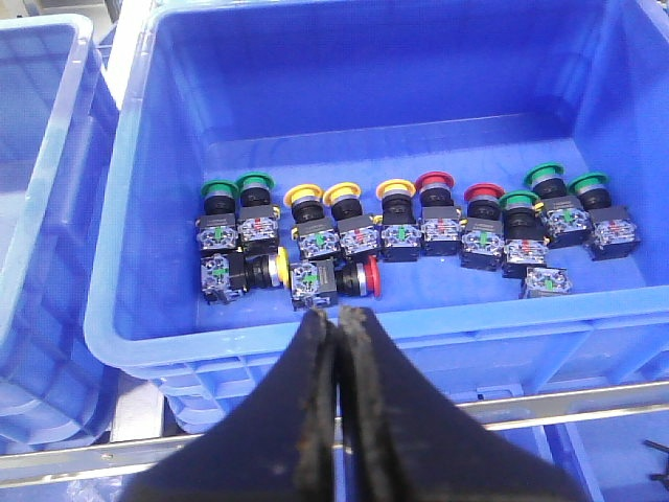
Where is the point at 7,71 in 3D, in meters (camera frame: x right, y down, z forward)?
(-0.297, -0.142, 0.469)

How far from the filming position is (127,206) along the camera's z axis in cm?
32.3

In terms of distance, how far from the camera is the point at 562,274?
1.413ft

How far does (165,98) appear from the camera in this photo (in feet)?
1.42

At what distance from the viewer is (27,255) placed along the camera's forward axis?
0.31 metres

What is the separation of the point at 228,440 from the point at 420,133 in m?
0.53

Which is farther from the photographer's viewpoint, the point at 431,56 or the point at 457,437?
the point at 431,56

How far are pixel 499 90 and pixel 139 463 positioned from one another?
1.589 feet

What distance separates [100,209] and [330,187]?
200mm

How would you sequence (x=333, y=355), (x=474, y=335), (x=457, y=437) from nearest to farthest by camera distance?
(x=457, y=437), (x=333, y=355), (x=474, y=335)

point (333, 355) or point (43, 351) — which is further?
point (43, 351)

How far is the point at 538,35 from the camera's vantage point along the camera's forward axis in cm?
49.8

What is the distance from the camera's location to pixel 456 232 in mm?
460

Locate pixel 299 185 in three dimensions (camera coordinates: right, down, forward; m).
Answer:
(-0.034, -0.040, 0.484)

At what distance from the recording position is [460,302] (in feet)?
1.48

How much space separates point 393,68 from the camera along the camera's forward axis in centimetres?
51.2

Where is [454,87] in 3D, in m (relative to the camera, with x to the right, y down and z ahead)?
(0.125, -0.148, 0.541)

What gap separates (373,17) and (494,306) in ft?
0.99

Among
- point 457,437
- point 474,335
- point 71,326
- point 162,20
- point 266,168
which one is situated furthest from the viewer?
point 266,168

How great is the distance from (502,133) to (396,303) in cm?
24.4

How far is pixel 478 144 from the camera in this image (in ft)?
1.83

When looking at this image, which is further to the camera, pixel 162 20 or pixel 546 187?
pixel 546 187

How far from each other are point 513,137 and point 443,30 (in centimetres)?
15.0
